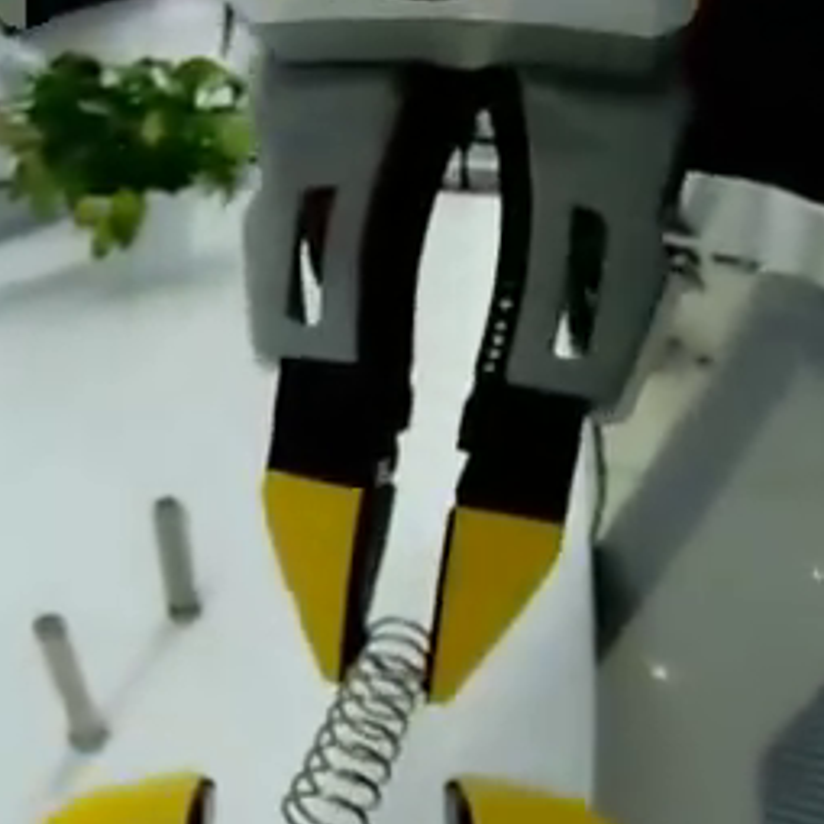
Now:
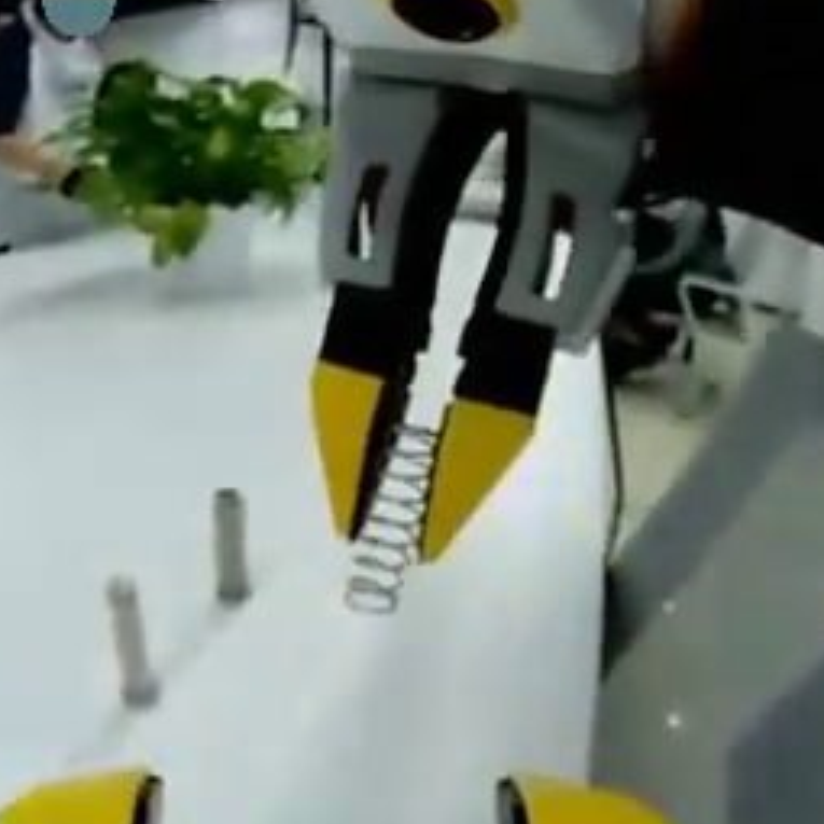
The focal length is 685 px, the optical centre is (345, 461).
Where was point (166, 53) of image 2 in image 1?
[102, 43]
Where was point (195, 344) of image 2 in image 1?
[140, 337]
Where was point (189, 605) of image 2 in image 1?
[138, 625]
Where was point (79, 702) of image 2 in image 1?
[25, 749]
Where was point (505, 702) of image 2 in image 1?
[492, 711]
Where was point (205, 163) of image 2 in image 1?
[140, 148]
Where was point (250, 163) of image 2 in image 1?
[186, 145]
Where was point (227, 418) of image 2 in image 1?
[174, 414]
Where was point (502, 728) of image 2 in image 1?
[491, 741]
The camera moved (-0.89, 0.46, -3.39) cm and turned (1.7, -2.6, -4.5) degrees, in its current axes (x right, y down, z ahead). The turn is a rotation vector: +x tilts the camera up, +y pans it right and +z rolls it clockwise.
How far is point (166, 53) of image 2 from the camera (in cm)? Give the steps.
Same point in image 1: (102, 43)
Lens distortion: too large to triangulate
Depth ≈ 438.1 cm
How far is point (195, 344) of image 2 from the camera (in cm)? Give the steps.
Same point in image 1: (140, 337)
Lens distortion: too large to triangulate
Depth ≈ 72.9 cm
